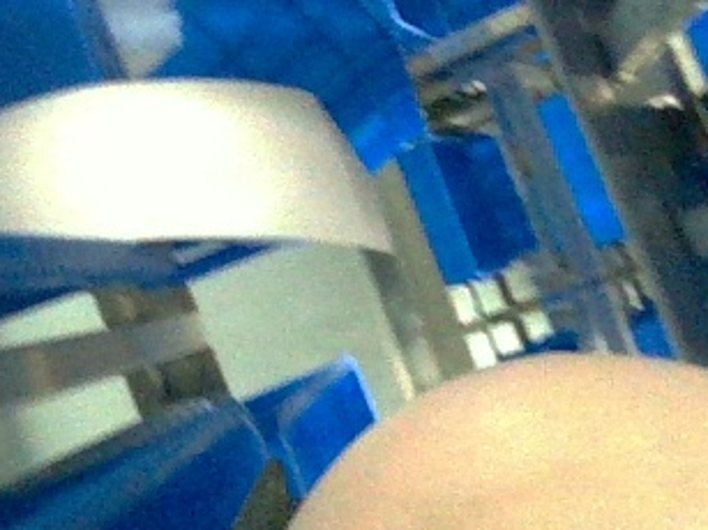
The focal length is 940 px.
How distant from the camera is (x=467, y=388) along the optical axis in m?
0.097

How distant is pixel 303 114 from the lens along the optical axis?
0.525 meters

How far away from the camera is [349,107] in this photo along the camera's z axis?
1.938 ft

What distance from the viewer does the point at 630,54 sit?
0.768 meters

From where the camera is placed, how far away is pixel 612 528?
8.1 centimetres

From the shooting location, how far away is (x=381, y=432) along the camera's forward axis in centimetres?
9.7

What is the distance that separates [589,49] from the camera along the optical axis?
824mm

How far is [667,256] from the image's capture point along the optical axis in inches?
32.94

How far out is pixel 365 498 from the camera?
90mm

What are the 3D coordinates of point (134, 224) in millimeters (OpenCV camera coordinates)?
(-110, -20, 457)

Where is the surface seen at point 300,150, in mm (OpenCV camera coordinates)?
(-31, -64, 519)
